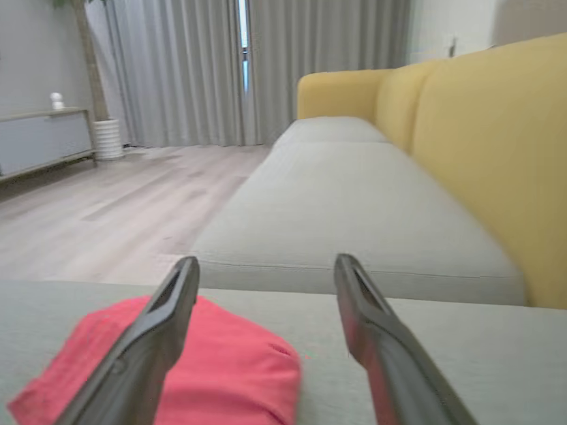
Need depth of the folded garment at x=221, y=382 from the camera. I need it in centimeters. Close to 20.3 cm.
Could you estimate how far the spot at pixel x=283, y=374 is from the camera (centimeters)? It's about 21.4 cm away.
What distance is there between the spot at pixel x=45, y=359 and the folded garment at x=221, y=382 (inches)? Close to 7.3 in.
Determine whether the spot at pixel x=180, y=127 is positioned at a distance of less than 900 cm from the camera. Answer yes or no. yes
